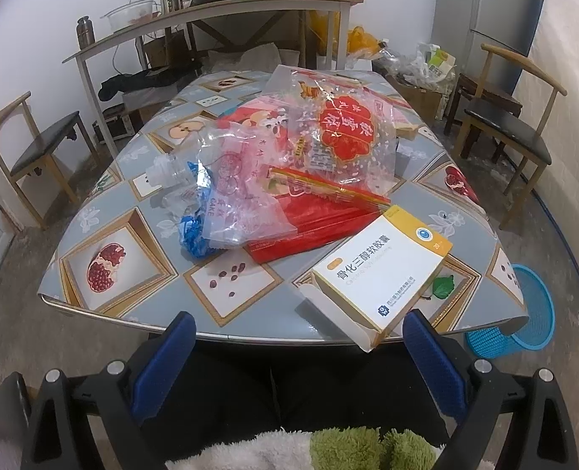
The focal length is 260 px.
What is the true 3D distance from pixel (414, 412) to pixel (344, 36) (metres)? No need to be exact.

1.01 metres

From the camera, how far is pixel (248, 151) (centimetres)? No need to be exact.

24 centimetres

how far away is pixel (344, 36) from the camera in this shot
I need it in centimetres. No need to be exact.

69 centimetres

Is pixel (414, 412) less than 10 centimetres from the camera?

no

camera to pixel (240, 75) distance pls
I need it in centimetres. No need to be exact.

69 centimetres

